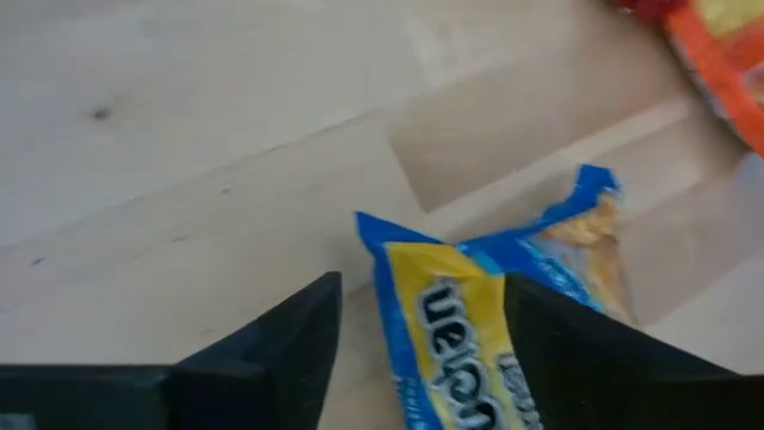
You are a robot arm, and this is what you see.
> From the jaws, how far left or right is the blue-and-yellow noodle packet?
0.6 cm right.
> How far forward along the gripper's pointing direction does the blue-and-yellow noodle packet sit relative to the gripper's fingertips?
~1.0 cm.
